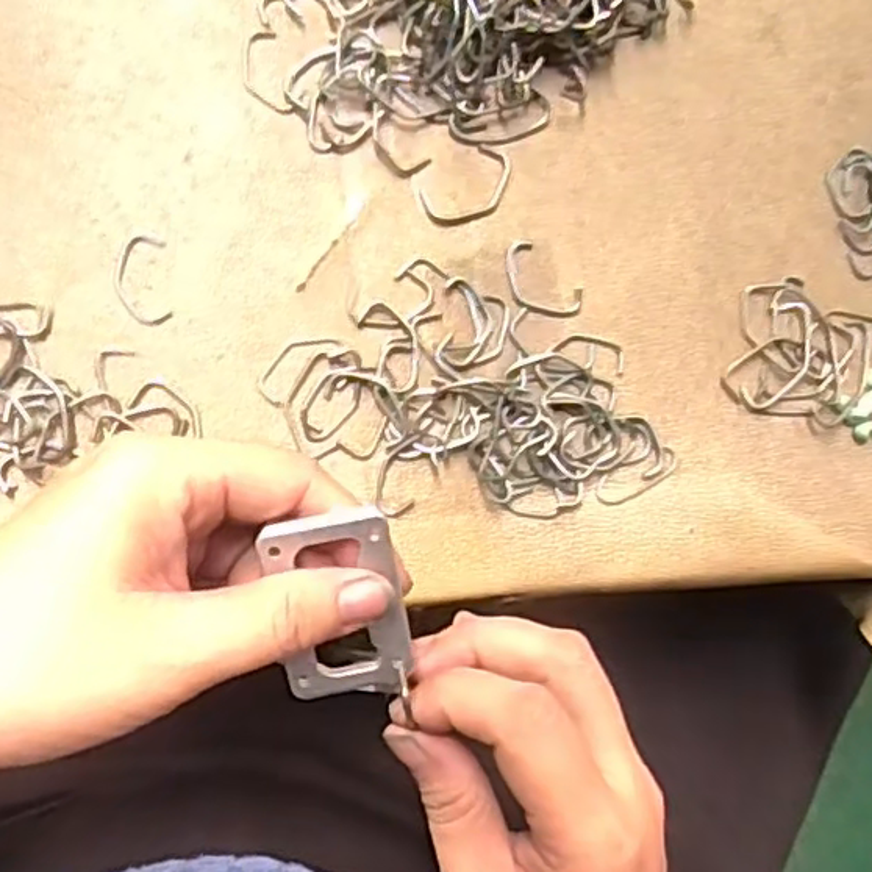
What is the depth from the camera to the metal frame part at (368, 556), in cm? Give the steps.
Edge pixels: (321, 514), (359, 692)
Physical size across the line of sight ≈ 4.7 cm
Size in pixels = √((359 − 321)² + (692 − 514)²) = 182 px
Focal length ≈ 900 px
Depth = focal length × physical size ÷ size in pixels = 900 × 4.7 ÷ 182 = 23.2 cm
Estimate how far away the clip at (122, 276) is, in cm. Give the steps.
Edge pixels: (138, 235), (147, 327)
Physical size across the line of sight ≈ 3.2 cm
Size in pixels = √((147 − 138)² + (327 − 235)²) = 92 px
Depth = focal length × physical size ÷ size in pixels = 900 × 3.2 ÷ 92 = 31.3 cm
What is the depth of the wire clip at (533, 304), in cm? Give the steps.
Edge pixels: (507, 250), (576, 315)
Physical size across the line of sight ≈ 3.5 cm
Size in pixels = √((576 − 507)² + (315 − 250)²) = 95 px
Depth = focal length × physical size ÷ size in pixels = 900 × 3.5 ÷ 95 = 33.2 cm
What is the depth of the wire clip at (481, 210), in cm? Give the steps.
Edge pixels: (427, 218), (511, 163)
Physical size across the line of sight ≈ 3.6 cm
Size in pixels = √((511 − 427)² + (218 − 163)²) = 100 px
Depth = focal length × physical size ÷ size in pixels = 900 × 3.6 ÷ 100 = 32.4 cm
